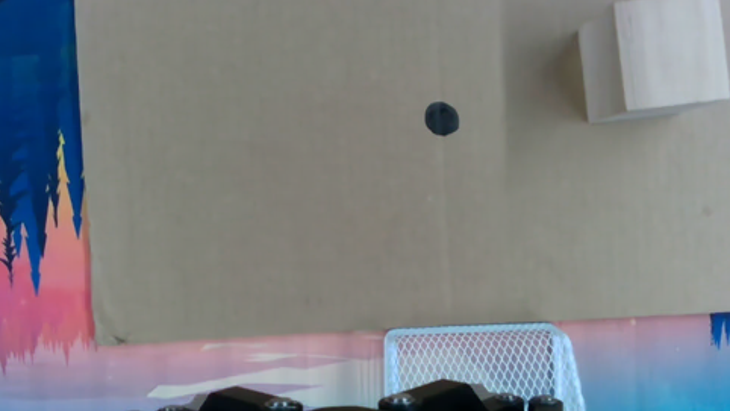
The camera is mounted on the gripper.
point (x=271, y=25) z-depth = 0.323 metres
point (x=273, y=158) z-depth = 0.323 metres
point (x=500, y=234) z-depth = 0.330 metres
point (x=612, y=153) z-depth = 0.335 metres
